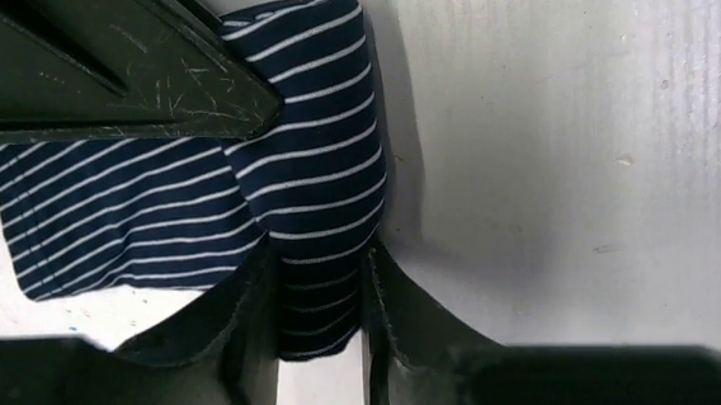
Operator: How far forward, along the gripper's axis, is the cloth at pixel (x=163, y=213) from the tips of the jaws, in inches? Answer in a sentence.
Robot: Moving straight along its axis, the tool tip reaches the level of the cloth at pixel (x=163, y=213) after 0.6 inches.
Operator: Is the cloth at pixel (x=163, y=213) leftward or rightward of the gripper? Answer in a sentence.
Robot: In this image, the cloth at pixel (x=163, y=213) sits on the gripper's left.
